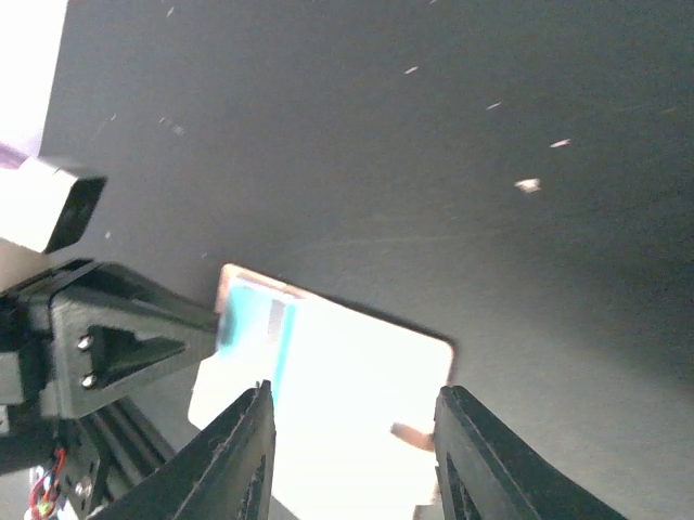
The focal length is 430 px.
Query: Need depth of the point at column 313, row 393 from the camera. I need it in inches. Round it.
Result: Approx. 8 in.
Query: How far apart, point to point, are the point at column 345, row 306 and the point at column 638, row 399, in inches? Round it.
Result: Approx. 5 in.
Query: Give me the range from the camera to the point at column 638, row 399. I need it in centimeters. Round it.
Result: Approx. 13 cm.
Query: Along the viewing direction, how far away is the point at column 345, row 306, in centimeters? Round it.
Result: Approx. 21 cm.
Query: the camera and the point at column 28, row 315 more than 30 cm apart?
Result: No.
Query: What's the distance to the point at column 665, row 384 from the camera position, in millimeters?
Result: Approx. 129 mm.
